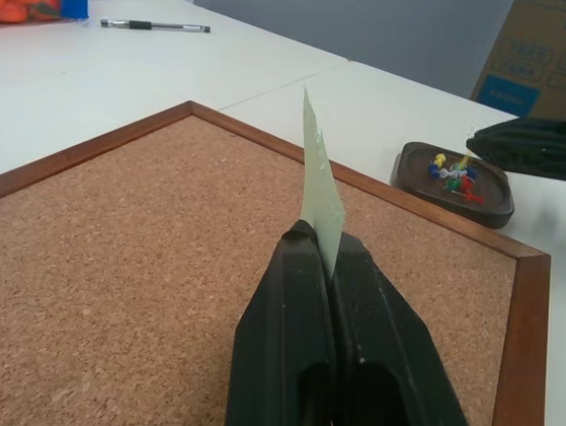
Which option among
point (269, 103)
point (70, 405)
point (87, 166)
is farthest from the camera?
point (269, 103)

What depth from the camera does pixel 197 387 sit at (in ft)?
0.485

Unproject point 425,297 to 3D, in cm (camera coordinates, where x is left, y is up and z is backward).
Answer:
(-7.2, -4.3, -20.3)

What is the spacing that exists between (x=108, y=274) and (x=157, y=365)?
54 millimetres

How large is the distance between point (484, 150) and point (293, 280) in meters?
0.235

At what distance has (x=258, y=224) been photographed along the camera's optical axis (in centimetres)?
22.8

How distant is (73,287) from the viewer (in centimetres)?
17.4

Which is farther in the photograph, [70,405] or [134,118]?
[134,118]

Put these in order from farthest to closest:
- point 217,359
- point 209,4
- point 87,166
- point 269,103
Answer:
point 209,4
point 269,103
point 87,166
point 217,359

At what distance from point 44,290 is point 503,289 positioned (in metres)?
0.228

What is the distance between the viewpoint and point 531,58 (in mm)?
964

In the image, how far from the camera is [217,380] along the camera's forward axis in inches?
5.95

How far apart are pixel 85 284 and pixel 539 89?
44.94 inches

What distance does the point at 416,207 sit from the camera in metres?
0.264

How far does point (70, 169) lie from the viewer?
0.793ft

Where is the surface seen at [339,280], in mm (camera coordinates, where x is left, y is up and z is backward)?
(-10, -12, -70)

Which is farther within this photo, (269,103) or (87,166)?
(269,103)

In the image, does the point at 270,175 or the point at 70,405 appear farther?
the point at 270,175

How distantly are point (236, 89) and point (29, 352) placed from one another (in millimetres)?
314

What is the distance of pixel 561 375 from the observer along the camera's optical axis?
18.6cm

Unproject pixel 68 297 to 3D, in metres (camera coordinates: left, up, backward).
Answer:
(0.092, -0.036, -0.170)

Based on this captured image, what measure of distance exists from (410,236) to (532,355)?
0.086 m

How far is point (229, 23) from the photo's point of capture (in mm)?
633
